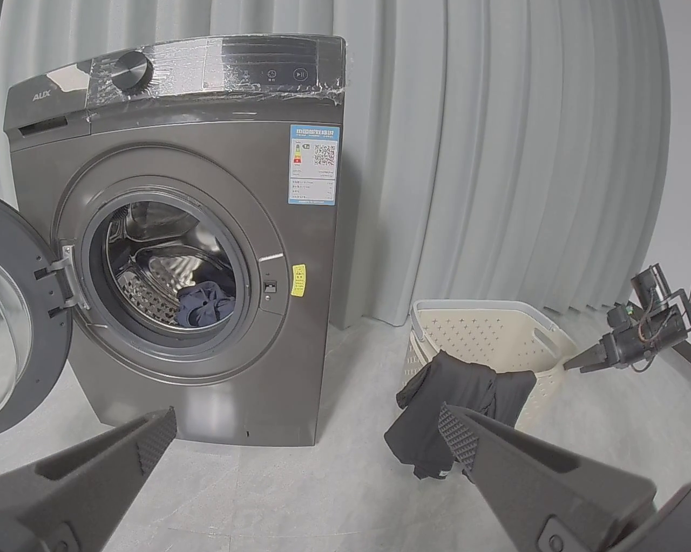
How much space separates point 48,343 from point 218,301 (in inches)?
14.22

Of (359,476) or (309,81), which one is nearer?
(309,81)

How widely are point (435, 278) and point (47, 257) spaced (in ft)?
4.00

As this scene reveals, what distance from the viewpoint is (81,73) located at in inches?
9.40

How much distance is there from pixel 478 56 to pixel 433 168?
45.0 cm

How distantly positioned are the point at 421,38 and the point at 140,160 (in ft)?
3.15

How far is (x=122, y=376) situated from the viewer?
18.46 inches

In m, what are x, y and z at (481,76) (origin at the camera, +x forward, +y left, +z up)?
(0.816, -0.502, 0.690)

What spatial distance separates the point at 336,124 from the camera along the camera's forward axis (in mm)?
349

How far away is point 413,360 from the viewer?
2.082 feet

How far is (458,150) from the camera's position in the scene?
0.96m

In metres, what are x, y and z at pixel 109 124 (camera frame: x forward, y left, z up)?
(0.282, 0.331, 0.222)

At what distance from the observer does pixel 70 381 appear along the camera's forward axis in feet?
2.03

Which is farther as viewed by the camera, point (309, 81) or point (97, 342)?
point (97, 342)

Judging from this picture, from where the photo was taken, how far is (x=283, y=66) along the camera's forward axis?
30.0 cm

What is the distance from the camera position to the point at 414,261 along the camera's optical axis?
43.20 inches

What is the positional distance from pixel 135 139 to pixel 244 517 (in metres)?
0.74

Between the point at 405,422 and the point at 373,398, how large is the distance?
328 mm

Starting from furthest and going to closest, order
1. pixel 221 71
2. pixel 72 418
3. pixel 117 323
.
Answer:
pixel 72 418, pixel 117 323, pixel 221 71

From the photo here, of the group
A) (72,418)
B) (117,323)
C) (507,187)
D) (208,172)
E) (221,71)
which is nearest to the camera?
(221,71)

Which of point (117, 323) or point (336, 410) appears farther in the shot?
point (336, 410)

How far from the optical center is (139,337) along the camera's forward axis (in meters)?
0.45

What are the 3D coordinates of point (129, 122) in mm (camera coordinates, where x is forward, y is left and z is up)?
(288, 296, 220)
